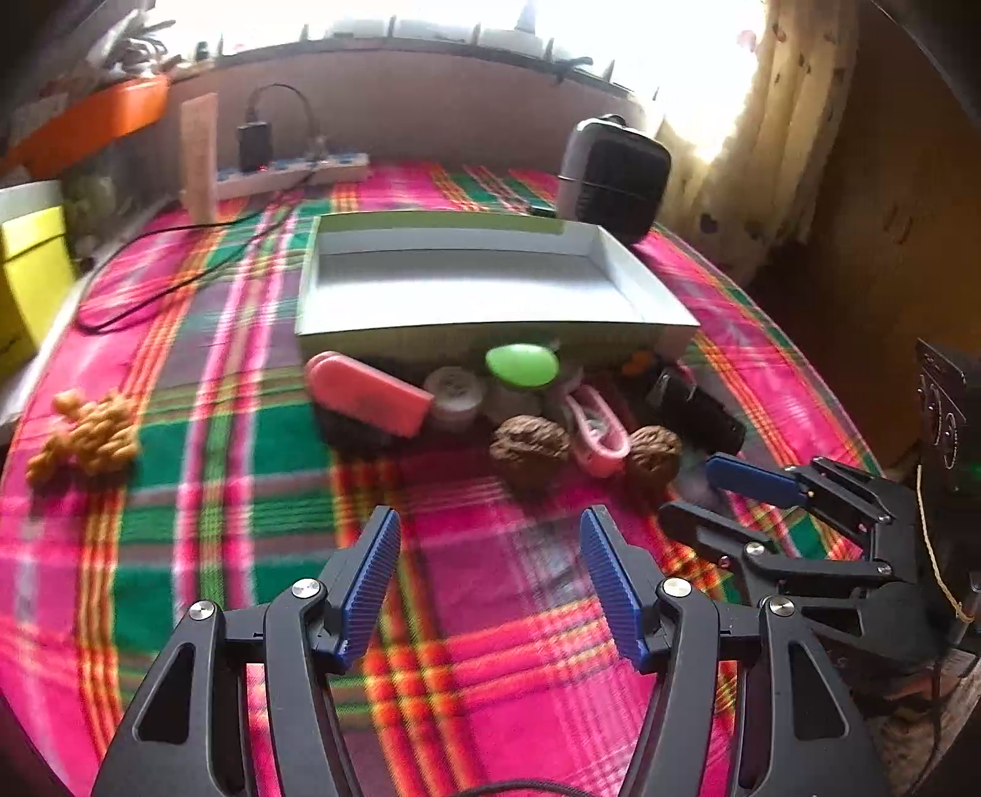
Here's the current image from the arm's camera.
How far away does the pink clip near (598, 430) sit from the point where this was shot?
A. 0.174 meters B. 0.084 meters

A.

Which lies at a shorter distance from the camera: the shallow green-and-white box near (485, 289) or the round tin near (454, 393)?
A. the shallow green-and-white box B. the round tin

B.

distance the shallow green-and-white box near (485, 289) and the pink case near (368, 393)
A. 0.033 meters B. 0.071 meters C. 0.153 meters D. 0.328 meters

C.

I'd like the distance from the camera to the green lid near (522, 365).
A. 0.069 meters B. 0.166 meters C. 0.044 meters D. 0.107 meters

B.

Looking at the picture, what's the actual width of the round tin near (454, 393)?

0.025 meters.

